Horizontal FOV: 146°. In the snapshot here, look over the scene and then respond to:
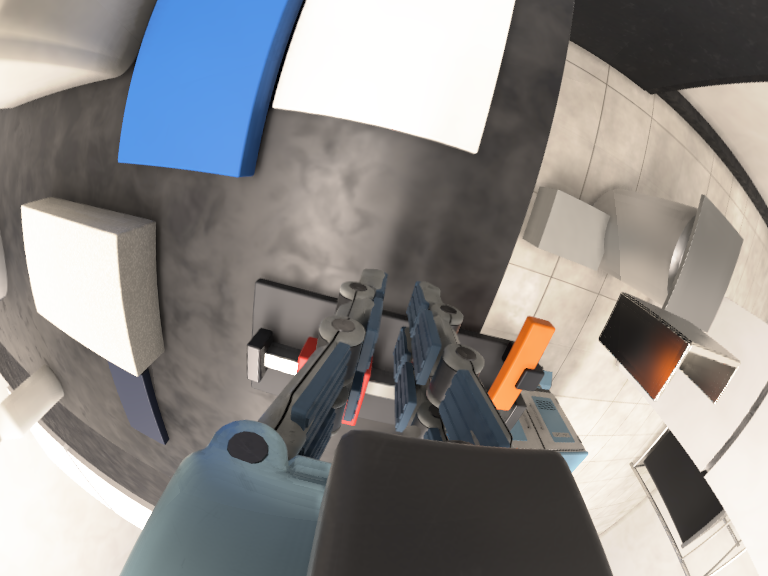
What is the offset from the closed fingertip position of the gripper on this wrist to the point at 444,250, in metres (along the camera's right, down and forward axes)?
(0.039, -0.049, 0.059)

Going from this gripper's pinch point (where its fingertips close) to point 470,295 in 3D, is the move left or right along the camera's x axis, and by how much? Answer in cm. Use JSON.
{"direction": "right", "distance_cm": 6.2}

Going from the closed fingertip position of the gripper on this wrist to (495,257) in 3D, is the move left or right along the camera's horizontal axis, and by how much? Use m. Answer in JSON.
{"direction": "right", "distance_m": 0.078}

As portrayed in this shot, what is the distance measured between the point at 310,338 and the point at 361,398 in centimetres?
5.7

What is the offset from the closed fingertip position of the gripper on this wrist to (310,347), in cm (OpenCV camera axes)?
(-5.4, 1.9, 5.5)

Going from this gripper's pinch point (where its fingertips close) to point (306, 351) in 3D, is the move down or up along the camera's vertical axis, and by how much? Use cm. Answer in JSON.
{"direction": "down", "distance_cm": 2.1}

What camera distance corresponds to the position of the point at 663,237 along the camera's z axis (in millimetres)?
618

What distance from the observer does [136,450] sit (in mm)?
357

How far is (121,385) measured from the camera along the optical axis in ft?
0.881

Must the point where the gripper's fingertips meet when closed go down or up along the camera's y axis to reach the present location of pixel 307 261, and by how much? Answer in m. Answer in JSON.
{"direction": "up", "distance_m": 0.042}

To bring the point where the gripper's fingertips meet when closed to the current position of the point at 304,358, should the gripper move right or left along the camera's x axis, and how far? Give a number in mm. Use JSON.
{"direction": "left", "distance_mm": 56}

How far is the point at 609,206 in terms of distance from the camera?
0.902 meters

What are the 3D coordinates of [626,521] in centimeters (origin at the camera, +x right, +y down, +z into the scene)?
(320.9, 309.0, 217.0)

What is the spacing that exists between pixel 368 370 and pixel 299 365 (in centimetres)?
4.7

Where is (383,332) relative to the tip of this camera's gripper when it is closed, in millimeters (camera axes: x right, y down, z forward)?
(-3, 11, 74)

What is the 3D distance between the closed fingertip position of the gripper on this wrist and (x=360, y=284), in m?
0.033

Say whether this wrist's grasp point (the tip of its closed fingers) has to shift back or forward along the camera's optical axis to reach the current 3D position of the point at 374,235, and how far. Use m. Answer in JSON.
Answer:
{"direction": "forward", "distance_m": 0.057}

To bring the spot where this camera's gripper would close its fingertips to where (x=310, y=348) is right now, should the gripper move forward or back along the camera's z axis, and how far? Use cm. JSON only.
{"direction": "forward", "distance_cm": 5.4}

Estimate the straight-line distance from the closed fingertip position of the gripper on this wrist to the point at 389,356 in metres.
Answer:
0.087
